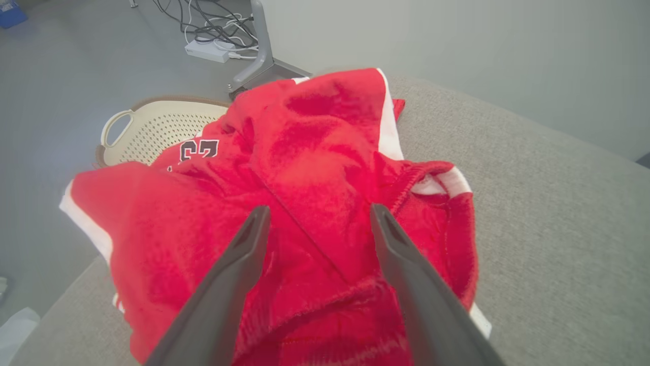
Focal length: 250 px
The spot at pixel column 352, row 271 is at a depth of 11.2 centimeters.
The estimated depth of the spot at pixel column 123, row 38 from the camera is 124.1 centimeters.
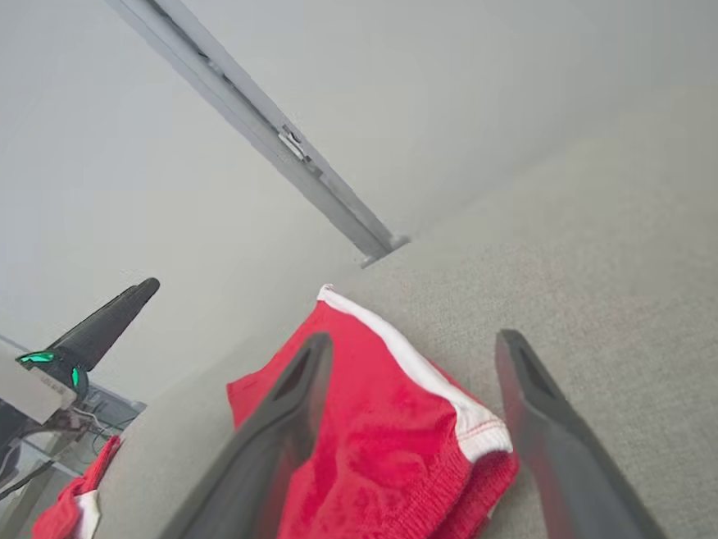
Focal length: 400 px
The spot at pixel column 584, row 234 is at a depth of 26.5 centimeters.
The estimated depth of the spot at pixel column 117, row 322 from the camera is 36.3 centimeters.
